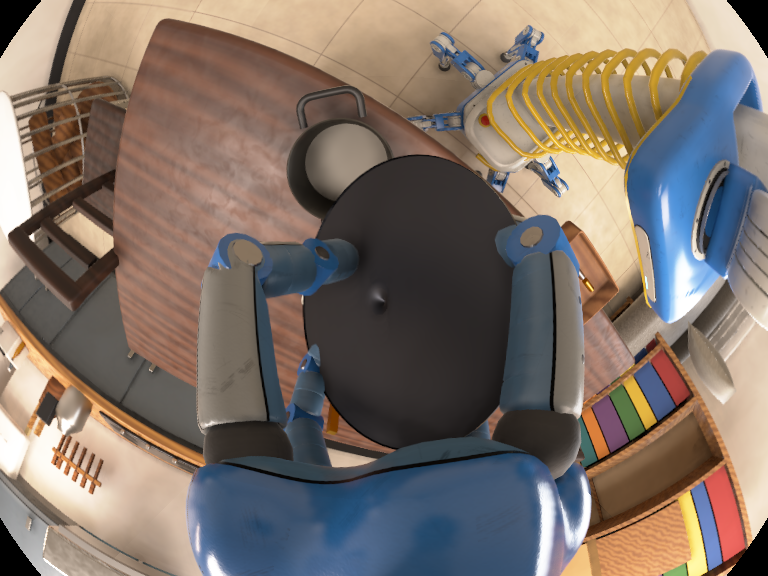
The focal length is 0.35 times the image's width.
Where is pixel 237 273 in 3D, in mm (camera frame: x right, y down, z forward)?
(-37, -4, 61)

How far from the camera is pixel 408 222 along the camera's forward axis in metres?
0.104

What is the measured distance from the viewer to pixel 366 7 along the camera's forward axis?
63.0 centimetres

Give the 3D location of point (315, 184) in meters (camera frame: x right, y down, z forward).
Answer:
(-0.096, -0.145, 0.350)

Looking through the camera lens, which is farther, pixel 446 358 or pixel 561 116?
pixel 561 116

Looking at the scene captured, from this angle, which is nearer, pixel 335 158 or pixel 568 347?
pixel 568 347

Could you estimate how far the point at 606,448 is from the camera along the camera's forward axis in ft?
3.827

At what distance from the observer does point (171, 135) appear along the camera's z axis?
11.15 inches

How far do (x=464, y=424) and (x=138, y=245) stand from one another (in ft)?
2.102

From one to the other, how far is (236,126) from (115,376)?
1638 millimetres

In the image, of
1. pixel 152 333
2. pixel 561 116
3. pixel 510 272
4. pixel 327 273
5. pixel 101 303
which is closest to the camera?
pixel 510 272

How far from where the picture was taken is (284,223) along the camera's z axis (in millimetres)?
389

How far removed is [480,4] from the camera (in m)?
0.593

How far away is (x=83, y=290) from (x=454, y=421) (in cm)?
67.9

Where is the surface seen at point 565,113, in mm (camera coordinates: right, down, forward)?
(414, -398, 426)

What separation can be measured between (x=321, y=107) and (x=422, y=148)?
145 mm

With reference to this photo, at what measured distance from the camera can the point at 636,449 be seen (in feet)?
3.493

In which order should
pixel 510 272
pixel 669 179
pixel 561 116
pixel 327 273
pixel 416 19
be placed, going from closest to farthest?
pixel 510 272, pixel 327 273, pixel 669 179, pixel 561 116, pixel 416 19

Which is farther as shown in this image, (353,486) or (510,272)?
(510,272)

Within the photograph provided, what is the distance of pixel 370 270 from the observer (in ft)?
0.387

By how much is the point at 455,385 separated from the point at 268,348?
6.1 centimetres

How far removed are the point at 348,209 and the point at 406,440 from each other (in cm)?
11.1

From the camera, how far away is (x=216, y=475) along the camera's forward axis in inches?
1.13
